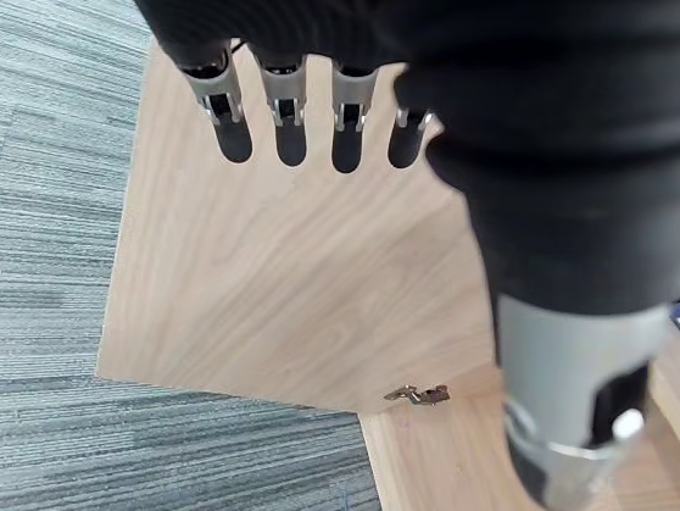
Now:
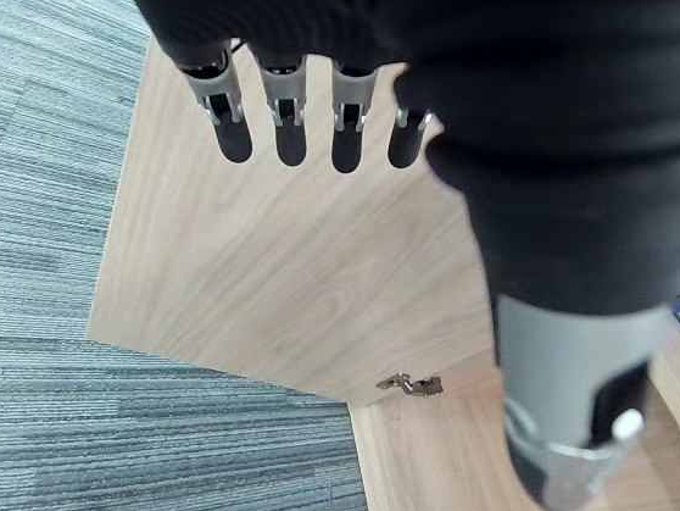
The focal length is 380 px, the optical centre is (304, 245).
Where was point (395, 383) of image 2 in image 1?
[402, 394]
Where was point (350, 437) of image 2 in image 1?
[361, 444]
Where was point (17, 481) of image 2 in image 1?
out of view
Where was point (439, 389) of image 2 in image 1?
[445, 397]
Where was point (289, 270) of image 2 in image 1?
[292, 308]
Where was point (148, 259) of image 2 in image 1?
[152, 307]
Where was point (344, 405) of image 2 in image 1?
[354, 414]
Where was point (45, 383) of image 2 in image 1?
[61, 422]
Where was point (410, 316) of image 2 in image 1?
[413, 339]
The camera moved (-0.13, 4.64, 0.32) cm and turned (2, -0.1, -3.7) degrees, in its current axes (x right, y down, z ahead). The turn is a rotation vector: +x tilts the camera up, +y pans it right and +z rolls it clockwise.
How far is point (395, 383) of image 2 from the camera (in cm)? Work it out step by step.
Match in image 1: (402, 394)
Lens distortion: small
Corrected for the turn = (402, 394) rotated by (-2, 0.1, 3.7) degrees = (394, 416)
Disparity in y = 416 - 383 = 33 px
Pixels from centre = 416 - 245 = 171 px
Depth = (focal length * move down - pixels from centre * move ahead) / disparity = (380 * 4.64 - 171 * 0.32) / 33 = (1763.2 - 54.72) / 33 = 1708.48 / 33 = 51.8 cm
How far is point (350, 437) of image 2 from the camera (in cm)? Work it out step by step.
Match in image 1: (361, 444)
Lens distortion: small
Corrected for the turn = (361, 444) rotated by (-2, 0.1, 3.7) degrees = (349, 465)
Disparity in y = 465 - 437 = 28 px
Pixels from centre = 465 - 245 = 220 px
Depth = (focal length * move down - pixels from centre * move ahead) / disparity = (380 * 4.64 - 220 * 0.32) / 28 = (1763.2 - 70.4) / 28 = 1692.8 / 28 = 60.5 cm
